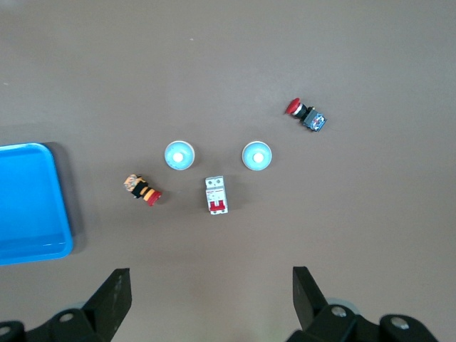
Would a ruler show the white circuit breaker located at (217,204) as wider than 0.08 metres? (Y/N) N.
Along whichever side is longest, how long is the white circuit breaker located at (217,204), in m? Estimated 0.077 metres.
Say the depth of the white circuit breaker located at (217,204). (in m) That's 0.558 metres.
